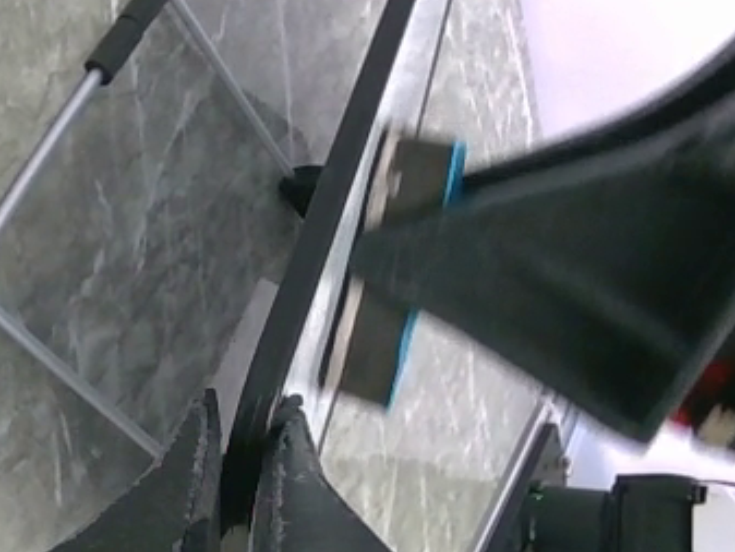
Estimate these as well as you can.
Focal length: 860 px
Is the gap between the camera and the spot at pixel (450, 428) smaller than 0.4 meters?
no

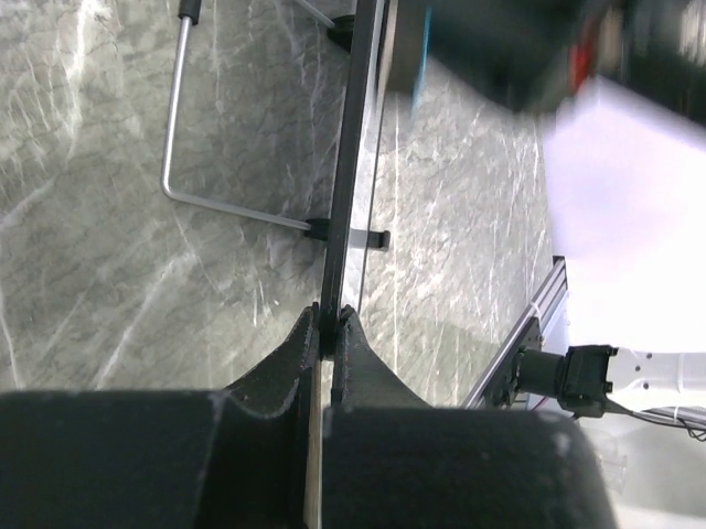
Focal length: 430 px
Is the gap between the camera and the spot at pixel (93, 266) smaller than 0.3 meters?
yes

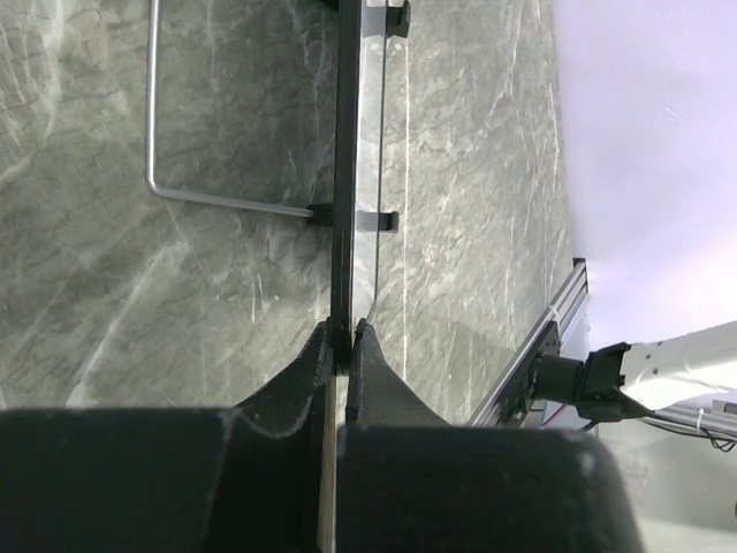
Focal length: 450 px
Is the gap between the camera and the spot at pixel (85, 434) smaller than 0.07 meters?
yes

